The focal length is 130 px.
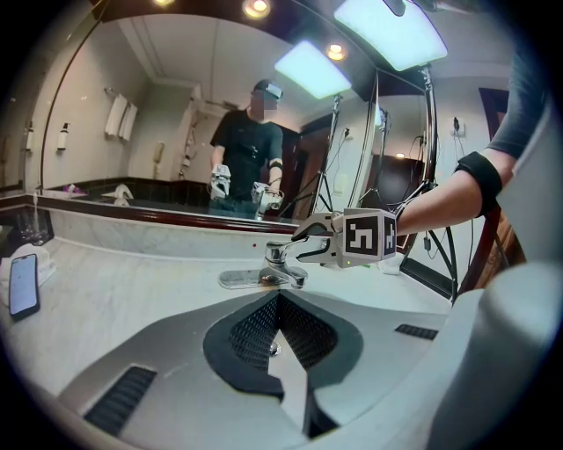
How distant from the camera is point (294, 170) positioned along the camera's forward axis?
1.995m

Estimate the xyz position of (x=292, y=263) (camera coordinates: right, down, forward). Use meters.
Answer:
(0.051, 0.143, 0.464)

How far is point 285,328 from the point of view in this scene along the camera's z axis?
0.298 feet

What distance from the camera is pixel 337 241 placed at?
21.8 centimetres

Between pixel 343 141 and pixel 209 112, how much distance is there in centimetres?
186.8

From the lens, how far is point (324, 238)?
0.529 metres

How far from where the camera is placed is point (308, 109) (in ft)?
4.730

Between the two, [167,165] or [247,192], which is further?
[167,165]

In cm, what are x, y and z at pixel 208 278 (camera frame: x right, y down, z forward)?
(-17.5, 13.7, 29.5)

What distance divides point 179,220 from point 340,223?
1.185 ft

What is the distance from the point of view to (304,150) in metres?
1.836

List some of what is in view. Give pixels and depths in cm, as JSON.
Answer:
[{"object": "faucet", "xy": [274, 263], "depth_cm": 32.1}]

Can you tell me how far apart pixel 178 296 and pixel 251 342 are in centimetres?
25.2

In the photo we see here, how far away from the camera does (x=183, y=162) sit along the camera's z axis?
1.576 metres

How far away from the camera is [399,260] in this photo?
0.515 meters

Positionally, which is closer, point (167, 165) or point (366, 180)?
point (366, 180)

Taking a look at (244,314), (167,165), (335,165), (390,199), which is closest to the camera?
(244,314)

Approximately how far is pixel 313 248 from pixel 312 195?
0.462 metres
